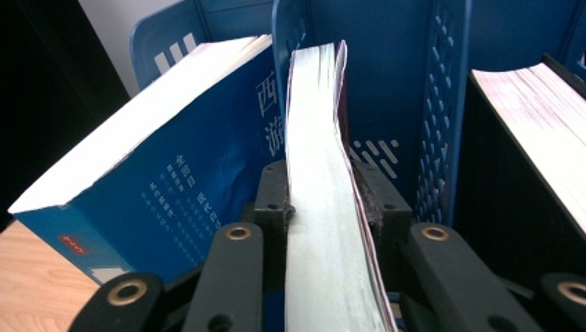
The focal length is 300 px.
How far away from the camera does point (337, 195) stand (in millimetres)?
87

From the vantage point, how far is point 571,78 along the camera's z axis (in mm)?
153

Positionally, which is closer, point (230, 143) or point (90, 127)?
point (230, 143)

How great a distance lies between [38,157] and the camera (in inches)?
53.77

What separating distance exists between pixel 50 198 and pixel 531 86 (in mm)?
225

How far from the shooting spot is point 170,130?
130 millimetres

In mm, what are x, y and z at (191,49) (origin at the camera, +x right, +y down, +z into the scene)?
(-72, -83, 214)

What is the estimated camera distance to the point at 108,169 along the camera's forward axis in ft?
0.34

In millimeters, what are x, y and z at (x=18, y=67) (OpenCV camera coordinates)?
(-1104, -398, 1205)

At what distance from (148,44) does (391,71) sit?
0.17m

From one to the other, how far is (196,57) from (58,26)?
140.1 cm

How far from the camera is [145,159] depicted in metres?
0.12

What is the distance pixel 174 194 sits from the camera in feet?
0.44

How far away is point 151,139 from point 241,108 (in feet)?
0.22

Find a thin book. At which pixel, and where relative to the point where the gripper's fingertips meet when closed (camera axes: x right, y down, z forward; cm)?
(325, 208), offset (0.1, 0.5, -2.8)

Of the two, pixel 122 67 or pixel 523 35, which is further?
pixel 122 67

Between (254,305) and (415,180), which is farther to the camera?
(415,180)

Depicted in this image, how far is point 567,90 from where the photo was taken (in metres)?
0.15
